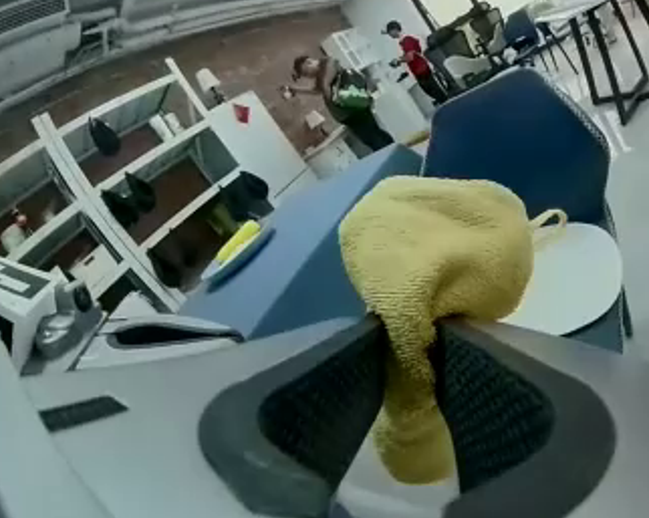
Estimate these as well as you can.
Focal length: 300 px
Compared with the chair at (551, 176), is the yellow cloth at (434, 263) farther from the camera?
Nope.
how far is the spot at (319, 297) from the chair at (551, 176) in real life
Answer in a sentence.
The segment joining the chair at (551, 176) and the spot at (319, 297) has a length of 53.4 cm.
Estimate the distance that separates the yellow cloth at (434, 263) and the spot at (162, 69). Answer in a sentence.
Measured point to point, the yellow cloth at (434, 263) and the spot at (162, 69) are 349.6 cm apart.
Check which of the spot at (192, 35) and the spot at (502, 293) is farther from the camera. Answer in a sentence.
Comparing the spot at (502, 293) and the spot at (192, 35), the more distant object is the spot at (192, 35).
